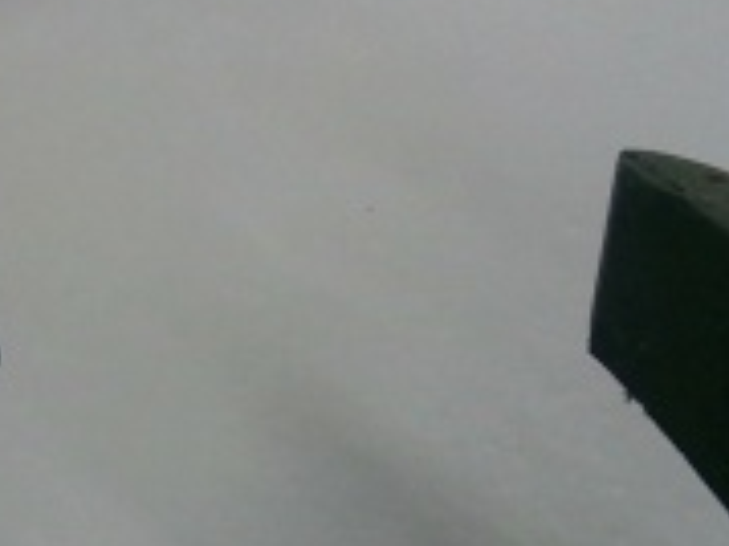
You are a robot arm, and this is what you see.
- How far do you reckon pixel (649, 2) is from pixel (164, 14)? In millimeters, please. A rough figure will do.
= 122
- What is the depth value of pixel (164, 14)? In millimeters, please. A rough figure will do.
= 230
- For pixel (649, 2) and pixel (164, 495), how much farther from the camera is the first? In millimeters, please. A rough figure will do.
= 69
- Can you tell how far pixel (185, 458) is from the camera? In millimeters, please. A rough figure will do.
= 157
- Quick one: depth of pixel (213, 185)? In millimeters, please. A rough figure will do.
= 194
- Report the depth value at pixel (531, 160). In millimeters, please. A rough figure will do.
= 194
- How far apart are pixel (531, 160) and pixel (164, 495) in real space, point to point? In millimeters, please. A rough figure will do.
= 102
